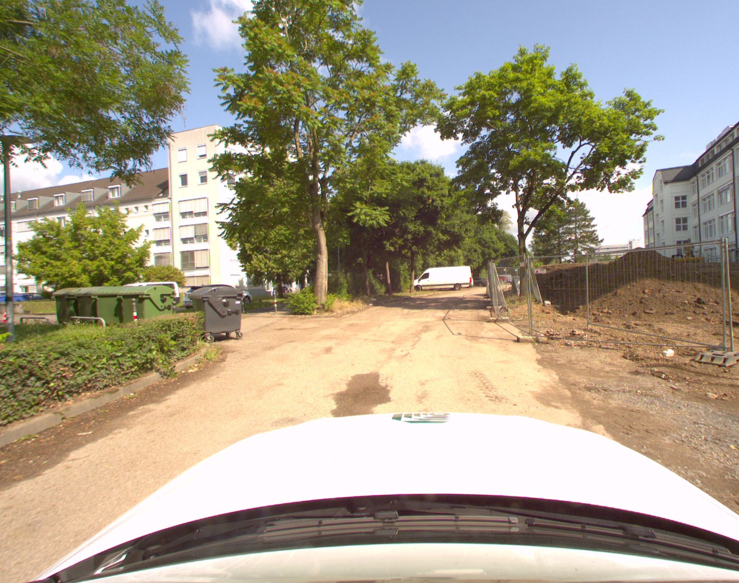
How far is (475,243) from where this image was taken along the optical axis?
206 ft

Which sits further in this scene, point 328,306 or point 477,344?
point 328,306

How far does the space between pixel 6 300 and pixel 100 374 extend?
17.8 metres

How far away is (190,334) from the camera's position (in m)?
7.06

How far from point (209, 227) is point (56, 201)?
29.4 m

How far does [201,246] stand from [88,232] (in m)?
13.5

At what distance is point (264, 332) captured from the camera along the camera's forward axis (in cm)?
1144

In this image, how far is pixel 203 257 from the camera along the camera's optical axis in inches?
1790

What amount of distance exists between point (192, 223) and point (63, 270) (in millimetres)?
15809

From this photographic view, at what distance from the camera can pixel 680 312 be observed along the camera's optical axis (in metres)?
9.02

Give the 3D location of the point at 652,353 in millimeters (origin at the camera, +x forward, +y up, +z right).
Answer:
(5505, -1056, 4849)

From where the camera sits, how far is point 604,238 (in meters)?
63.6

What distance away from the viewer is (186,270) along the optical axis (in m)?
46.9

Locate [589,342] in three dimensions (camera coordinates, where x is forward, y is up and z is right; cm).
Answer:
(709, -110, 476)

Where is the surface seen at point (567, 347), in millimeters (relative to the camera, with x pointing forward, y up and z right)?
(6807, -1144, 4065)

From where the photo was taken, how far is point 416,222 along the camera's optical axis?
85.0ft

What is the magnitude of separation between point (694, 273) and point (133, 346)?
15076mm

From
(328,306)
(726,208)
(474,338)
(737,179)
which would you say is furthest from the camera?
(726,208)

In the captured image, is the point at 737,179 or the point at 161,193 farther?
the point at 737,179

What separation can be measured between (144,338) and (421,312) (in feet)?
35.2

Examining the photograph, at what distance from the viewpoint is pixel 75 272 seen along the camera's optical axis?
30842 mm

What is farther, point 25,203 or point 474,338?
point 25,203

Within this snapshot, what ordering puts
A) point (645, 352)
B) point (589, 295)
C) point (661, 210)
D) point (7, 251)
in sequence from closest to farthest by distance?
1. point (645, 352)
2. point (589, 295)
3. point (7, 251)
4. point (661, 210)
